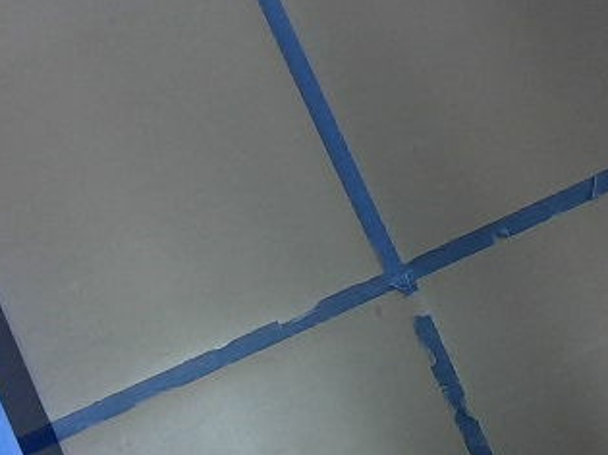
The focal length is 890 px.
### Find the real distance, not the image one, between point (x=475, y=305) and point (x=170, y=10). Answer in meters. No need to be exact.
Approx. 0.20 m

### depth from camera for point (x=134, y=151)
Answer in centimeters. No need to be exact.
Approx. 44 cm

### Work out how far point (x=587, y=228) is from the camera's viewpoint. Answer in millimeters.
Approx. 427 mm

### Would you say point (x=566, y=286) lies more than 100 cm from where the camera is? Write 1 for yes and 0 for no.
0

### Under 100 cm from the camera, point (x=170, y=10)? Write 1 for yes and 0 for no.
1

